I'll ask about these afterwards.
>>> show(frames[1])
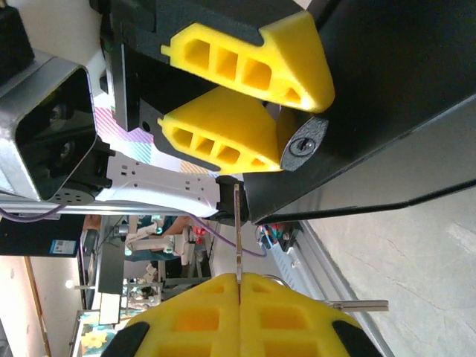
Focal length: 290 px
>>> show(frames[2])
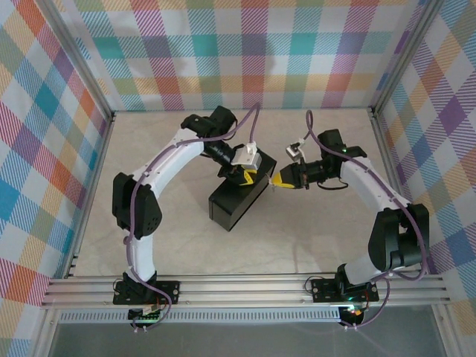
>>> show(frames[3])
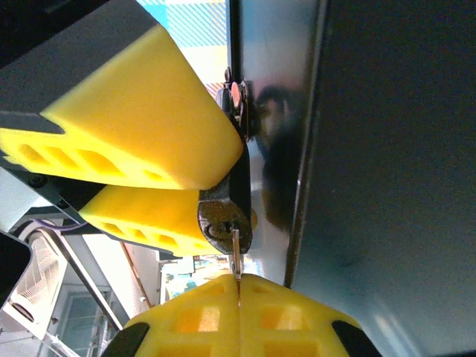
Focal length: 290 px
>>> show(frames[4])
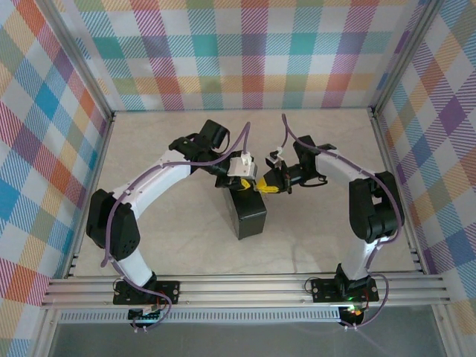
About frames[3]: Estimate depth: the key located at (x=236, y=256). 8.5 centimetres.
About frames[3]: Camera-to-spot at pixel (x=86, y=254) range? 391.3 centimetres.
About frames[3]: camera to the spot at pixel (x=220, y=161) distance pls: 6.4 centimetres.
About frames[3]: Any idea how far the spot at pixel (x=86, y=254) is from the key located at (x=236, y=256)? 442.7 centimetres.
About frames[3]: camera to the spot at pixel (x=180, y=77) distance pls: 6.2 centimetres.
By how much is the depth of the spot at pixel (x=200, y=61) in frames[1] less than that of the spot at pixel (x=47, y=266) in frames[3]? 302.9 centimetres.
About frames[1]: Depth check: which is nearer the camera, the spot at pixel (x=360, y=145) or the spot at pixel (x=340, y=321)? The spot at pixel (x=340, y=321).
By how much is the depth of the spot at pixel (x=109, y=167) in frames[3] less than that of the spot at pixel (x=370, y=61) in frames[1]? 5.1 centimetres.
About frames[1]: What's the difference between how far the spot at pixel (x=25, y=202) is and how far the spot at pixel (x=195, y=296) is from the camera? 50.0 centimetres.
